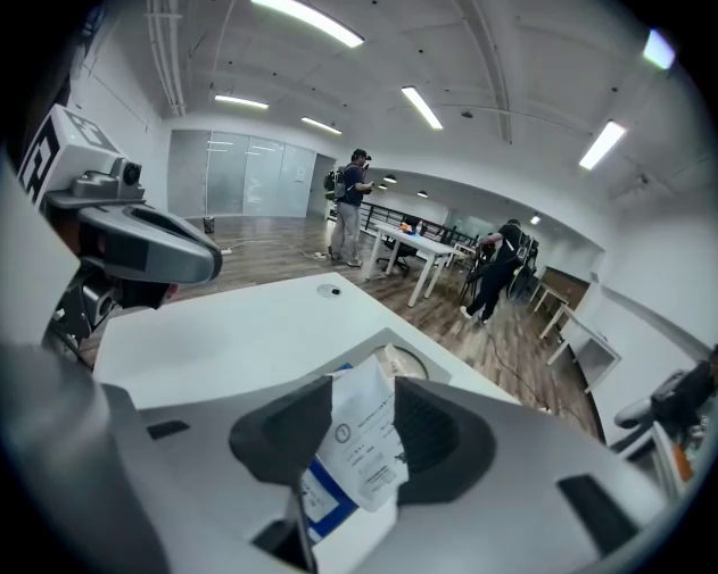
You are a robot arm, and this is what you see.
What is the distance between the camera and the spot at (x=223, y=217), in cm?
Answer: 377.0 cm
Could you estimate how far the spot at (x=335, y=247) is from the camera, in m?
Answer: 2.710 m
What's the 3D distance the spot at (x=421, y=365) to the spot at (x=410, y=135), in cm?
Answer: 547.8 cm
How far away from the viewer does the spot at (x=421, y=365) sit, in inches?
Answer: 8.0 in
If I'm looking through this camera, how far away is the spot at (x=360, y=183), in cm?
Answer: 214.8 cm
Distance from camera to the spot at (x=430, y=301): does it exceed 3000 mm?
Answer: no
